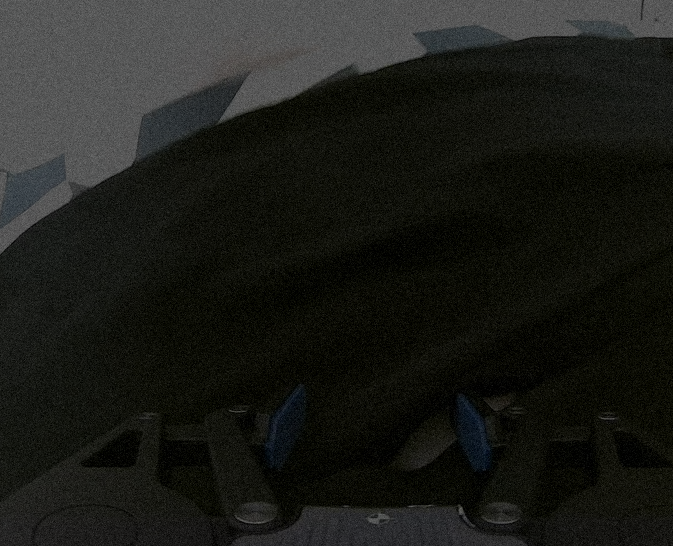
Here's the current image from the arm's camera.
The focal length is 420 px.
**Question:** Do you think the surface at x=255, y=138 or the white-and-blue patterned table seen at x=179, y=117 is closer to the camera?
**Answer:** The surface at x=255, y=138

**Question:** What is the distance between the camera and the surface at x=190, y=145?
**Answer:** Approximately 252 millimetres

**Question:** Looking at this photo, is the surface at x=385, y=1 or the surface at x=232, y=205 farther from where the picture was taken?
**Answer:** The surface at x=385, y=1

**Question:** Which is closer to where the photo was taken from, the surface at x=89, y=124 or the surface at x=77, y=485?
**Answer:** The surface at x=77, y=485

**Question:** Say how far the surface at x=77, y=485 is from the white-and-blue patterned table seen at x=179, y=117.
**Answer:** Approximately 314 millimetres

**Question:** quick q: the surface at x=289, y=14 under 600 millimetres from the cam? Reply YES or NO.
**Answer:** YES

